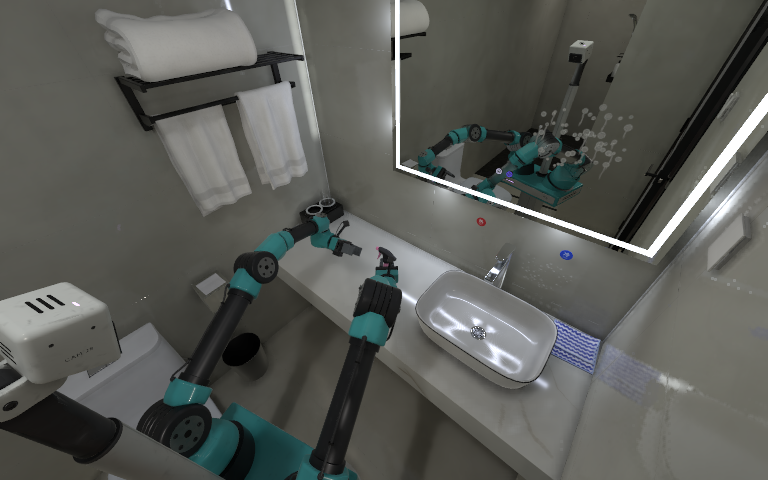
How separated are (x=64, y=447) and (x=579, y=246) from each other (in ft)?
4.215

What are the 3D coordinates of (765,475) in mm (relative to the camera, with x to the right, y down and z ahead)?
(391, 241, 296)

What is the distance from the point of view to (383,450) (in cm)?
153.2

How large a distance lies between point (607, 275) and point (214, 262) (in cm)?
173.5

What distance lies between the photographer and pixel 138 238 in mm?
1201

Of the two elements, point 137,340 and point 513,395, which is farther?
point 137,340

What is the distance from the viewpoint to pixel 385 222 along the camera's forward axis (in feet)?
5.555

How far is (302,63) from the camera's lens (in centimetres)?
143.1

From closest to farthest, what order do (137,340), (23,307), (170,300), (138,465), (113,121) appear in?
(23,307) < (138,465) < (113,121) < (137,340) < (170,300)

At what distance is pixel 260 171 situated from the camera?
136.7 centimetres

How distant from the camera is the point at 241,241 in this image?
157.4cm

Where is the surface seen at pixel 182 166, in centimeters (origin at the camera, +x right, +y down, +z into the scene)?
(-80.0, -29.2, 114.7)

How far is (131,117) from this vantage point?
1033 mm

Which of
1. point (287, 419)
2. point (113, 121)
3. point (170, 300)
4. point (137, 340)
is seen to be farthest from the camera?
point (287, 419)

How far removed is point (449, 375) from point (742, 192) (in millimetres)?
942

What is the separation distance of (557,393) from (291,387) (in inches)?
57.76

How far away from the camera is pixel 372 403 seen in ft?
5.607

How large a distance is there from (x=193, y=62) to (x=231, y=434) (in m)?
1.107

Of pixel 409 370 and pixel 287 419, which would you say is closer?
pixel 409 370

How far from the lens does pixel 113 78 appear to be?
3.152ft

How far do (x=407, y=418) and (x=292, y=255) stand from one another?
3.709 feet

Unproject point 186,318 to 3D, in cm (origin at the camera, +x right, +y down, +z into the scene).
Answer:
(-103.3, 41.1, 151.1)

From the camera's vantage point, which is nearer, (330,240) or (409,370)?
(409,370)
